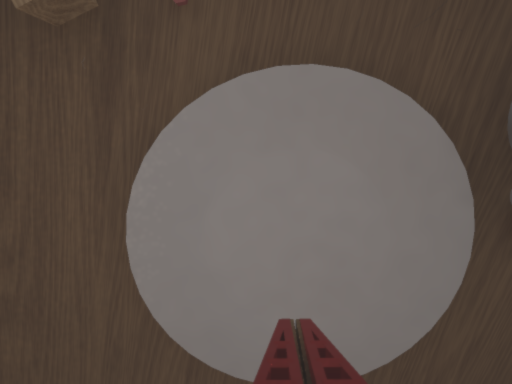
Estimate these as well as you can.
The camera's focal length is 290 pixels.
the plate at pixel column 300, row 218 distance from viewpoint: 202 mm
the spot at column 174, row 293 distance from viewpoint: 209 mm
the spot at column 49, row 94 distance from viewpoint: 188 mm
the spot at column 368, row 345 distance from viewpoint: 217 mm
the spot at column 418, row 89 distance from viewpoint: 183 mm
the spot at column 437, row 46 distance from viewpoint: 177 mm
